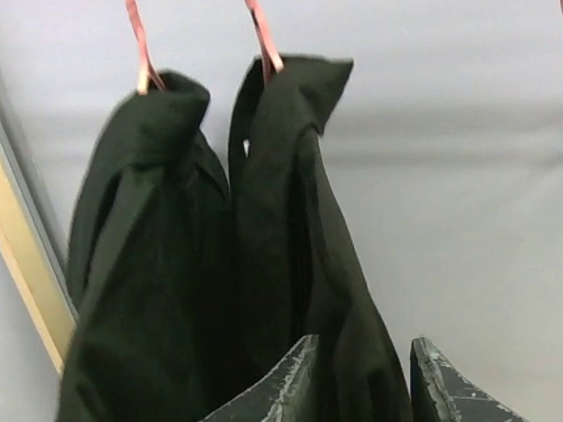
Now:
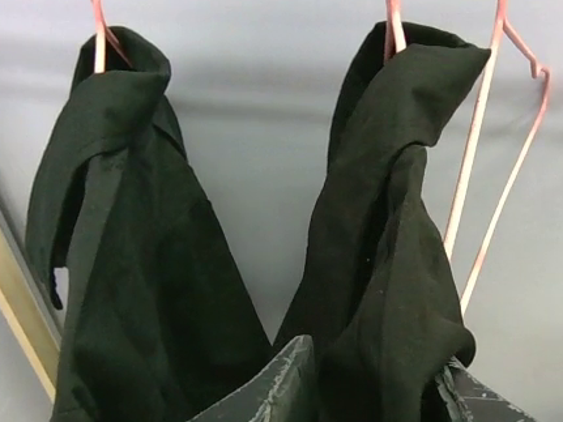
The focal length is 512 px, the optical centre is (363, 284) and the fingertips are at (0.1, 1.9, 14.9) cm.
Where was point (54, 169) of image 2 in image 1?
[92, 186]
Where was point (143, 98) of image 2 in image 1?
[179, 119]
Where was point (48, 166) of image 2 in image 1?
[86, 186]
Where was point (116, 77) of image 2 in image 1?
[154, 98]
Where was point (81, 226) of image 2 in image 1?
[108, 229]
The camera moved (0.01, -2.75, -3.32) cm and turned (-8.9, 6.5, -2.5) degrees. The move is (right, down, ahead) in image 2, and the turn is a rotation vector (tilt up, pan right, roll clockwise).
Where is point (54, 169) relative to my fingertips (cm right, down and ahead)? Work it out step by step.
Same point in image 1: (92, 186)
Lens distortion: small
Without the rotation = (92, 186) rotated by (8.9, -6.5, 2.5) degrees = (4, 75)
Parallax in y = 75 - 169 = -94 px
Pixels from centre = 75 - 284 = -209 px
Depth = (focal length * move down - pixels from centre * move ahead) / parallax = (512 * (-2.75) - (-209) * (-3.32)) / (-94) = (-1408 - 693.88) / (-94) = -2101.88 / (-94) = 22.4 cm
Right of the camera ≈ -13.7 cm
Down from the camera ≈ -5.1 cm
Offset = (right, down, depth) - fingertips = (-13.7, -5.1, 22.4) - (0.1, 1.9, 14.9) = (-13.8, -7.0, 7.5) cm
Would the fingertips close on that exact spot? no
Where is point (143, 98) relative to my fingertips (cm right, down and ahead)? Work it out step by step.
Same point in image 1: (179, 119)
Lens distortion: small
Without the rotation = (179, 119) rotated by (8.9, -6.5, 2.5) degrees = (105, 4)
Parallax in y = 4 - 98 = -94 px
Pixels from centre = 4 - 284 = -280 px
Depth = (focal length * move down - pixels from centre * move ahead) / parallax = (512 * (-2.75) - (-280) * (-3.32)) / (-94) = (-1408 - 929.6) / (-94) = -2337.6 / (-94) = 24.9 cm
Right of the camera = (x - centre x) * depth / focal length = (143 - 363) * 24.9 / 512 = -10.7 cm
Down from the camera = (y - centre y) * depth / focal length = (98 - 284) * 24.9 / 512 = -9.0 cm
Offset = (right, down, depth) - fingertips = (-10.7, -9.0, 24.9) - (0.1, 1.9, 14.9) = (-10.8, -10.9, 10.0) cm
Would the fingertips close on that exact spot? no
